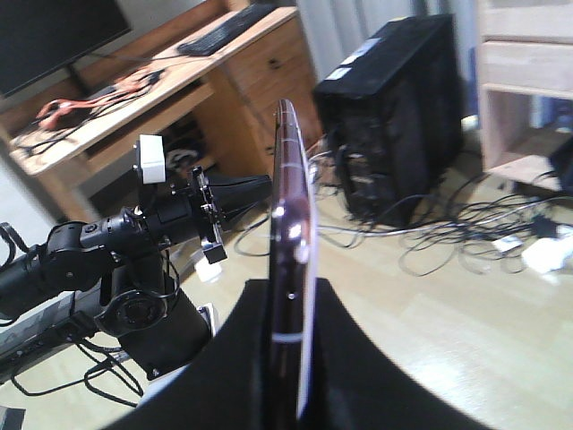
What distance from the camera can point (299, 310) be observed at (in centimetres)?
8.8

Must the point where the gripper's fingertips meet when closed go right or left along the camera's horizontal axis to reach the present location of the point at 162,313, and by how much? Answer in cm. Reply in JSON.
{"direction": "left", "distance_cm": 13.3}

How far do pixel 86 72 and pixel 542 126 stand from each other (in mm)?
1801

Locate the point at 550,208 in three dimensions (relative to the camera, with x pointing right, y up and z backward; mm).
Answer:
(903, -28, -1541)

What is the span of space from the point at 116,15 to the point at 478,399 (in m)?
1.772

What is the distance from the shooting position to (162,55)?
1.866 meters

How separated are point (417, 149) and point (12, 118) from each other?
1506 millimetres

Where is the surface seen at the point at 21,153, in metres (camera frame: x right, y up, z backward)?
(-0.896, 0.157, -1.499)

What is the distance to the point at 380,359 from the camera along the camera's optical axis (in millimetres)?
78

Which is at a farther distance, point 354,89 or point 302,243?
point 354,89

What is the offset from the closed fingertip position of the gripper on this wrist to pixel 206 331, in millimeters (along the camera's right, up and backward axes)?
(-102, -135, -436)

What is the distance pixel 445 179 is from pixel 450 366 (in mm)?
816

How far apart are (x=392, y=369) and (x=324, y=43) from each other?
2.464 metres

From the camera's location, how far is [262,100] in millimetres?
1851

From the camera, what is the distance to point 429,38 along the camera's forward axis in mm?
1516

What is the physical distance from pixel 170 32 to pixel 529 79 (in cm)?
148.4

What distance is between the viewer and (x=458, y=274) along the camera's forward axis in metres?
1.466

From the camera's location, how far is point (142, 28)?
235.1cm

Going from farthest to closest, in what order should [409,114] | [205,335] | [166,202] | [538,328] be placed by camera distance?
[409,114], [538,328], [205,335], [166,202]

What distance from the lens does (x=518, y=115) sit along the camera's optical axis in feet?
5.356

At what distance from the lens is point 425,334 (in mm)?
1340

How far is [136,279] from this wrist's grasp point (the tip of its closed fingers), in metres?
0.382

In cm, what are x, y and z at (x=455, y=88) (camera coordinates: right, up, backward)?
(65.2, 43.7, -173.8)

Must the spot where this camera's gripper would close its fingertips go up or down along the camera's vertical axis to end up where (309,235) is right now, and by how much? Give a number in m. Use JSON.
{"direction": "up", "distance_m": 0.022}

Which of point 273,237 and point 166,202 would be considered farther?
point 166,202

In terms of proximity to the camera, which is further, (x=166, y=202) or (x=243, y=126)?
(x=243, y=126)

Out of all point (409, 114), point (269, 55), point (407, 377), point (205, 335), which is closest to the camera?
point (407, 377)
